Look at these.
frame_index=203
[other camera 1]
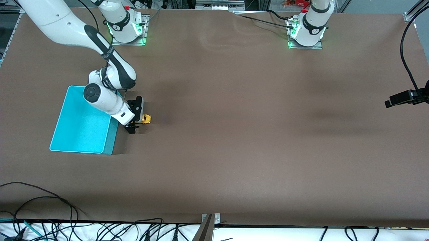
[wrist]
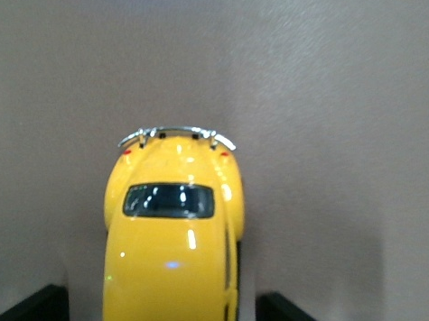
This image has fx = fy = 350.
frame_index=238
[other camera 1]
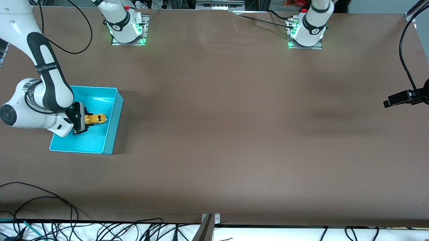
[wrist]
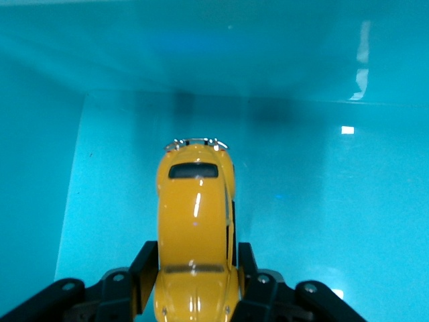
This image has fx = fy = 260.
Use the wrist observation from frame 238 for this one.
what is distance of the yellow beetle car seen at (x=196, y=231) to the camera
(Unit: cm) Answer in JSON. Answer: {"value_cm": 13.2}
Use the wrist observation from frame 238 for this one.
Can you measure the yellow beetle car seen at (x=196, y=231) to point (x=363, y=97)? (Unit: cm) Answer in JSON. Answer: {"value_cm": 14.4}
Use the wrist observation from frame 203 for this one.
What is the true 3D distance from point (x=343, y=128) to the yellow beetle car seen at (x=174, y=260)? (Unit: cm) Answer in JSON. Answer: {"value_cm": 8.0}
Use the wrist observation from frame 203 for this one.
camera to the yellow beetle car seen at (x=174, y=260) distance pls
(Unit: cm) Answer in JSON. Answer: {"value_cm": 9.5}
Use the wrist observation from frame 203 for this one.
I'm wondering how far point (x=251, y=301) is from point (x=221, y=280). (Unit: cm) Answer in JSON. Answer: {"value_cm": 4.2}
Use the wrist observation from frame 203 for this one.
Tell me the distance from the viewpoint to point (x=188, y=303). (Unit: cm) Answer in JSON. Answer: {"value_cm": 9.4}
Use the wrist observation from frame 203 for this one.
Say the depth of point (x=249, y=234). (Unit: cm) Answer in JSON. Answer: {"value_cm": 13.1}
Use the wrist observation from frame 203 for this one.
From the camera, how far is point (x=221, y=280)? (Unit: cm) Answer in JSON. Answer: {"value_cm": 9.8}
